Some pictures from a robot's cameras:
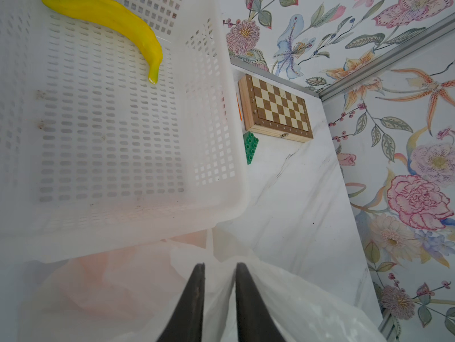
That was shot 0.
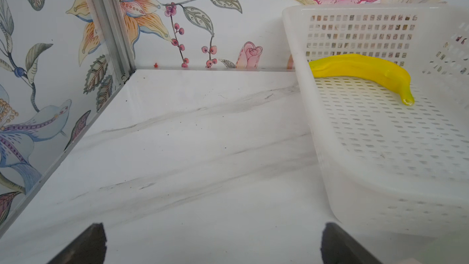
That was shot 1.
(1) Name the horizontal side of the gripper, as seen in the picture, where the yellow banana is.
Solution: Right
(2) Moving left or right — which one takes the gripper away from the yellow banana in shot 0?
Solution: Right
